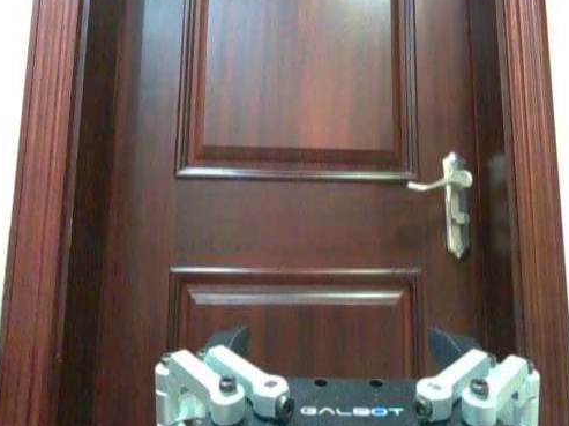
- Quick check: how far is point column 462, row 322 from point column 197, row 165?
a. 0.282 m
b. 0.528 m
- b. 0.528 m
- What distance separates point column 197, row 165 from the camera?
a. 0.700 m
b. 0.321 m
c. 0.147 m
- a. 0.700 m
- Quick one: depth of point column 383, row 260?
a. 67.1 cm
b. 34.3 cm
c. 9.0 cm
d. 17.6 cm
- a. 67.1 cm
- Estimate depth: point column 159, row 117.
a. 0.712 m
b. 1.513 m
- a. 0.712 m
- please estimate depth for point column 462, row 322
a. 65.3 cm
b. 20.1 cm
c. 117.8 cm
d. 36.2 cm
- a. 65.3 cm
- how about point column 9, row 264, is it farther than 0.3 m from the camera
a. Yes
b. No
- a. Yes
